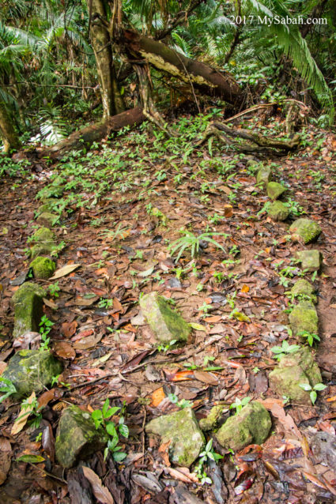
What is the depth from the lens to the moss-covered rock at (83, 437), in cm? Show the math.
Edges: (58, 462), (104, 433)
True span across the line of sight ≈ 28.9 cm
Apparent span = √((104 − 58)² + (462 − 433)²) = 54 px
Focal length ≈ 310 px
Distance = focal length × true span ÷ apparent span = 310 × 28.9 ÷ 54 = 165.9 cm
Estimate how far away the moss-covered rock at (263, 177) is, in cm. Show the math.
Edges: (264, 165), (264, 186)
True span across the line of sight ≈ 28.5 cm
Apparent span = 186 − 165 = 21 px
Distance = focal length × true span ÷ apparent span = 310 × 28.5 ÷ 21 = 420.7 cm
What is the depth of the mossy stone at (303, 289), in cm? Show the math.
Edges: (290, 290), (315, 290)
True span across the line of sight ≈ 21.5 cm
Apparent span = 315 − 290 = 25 px
Distance = focal length × true span ÷ apparent span = 310 × 21.5 ÷ 25 = 266.6 cm
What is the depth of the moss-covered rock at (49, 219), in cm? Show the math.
Edges: (36, 219), (58, 219)
True span across the line of sight ≈ 29.7 cm
Apparent span = 58 − 36 = 22 px
Distance = focal length × true span ÷ apparent span = 310 × 29.7 ÷ 22 = 418.5 cm
